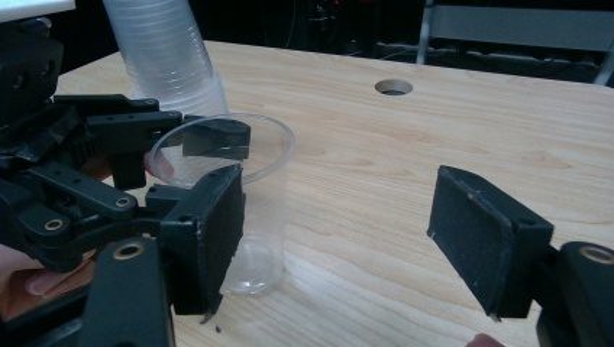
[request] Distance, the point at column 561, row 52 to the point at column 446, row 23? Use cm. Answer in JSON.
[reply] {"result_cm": 72.6}
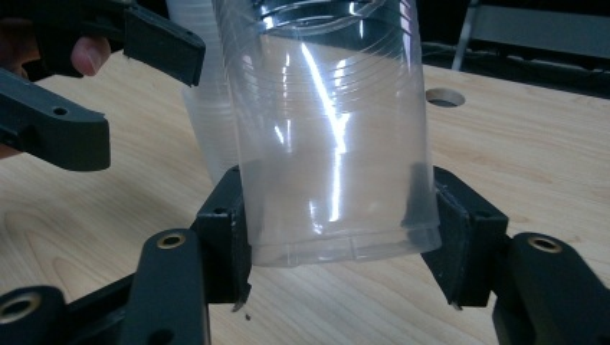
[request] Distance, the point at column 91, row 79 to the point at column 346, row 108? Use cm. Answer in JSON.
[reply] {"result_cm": 54.7}
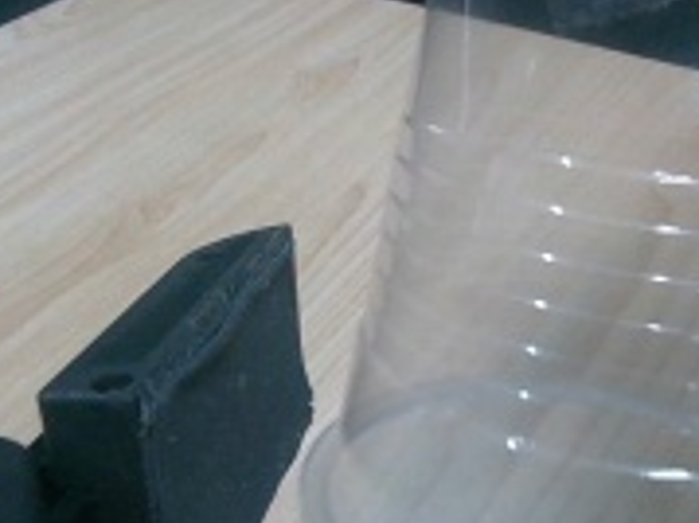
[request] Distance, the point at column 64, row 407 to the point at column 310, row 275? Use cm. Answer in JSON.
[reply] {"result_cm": 21.8}
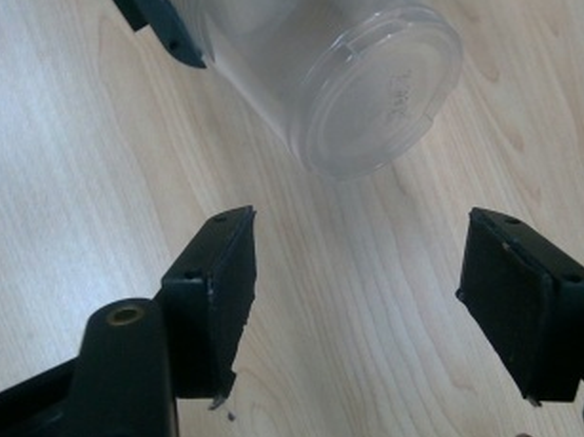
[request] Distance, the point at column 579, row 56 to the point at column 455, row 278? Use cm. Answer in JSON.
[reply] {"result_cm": 19.1}
